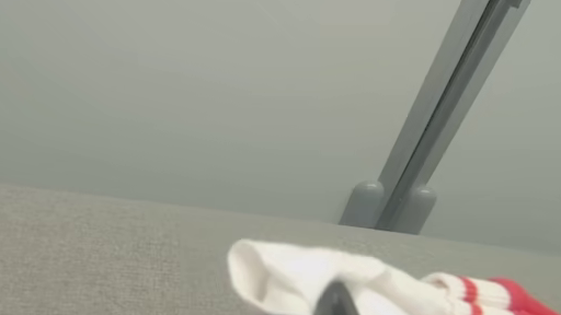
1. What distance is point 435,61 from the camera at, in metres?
I'd estimate 0.554m.
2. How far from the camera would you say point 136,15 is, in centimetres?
I'd estimate 49.0cm.
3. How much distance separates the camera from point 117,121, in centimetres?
About 54.8cm from the camera.
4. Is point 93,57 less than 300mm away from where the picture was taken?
nope
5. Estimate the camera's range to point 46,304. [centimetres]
Roughly 23.3cm.
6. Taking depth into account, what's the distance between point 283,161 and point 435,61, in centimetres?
That's roughly 19.1cm.
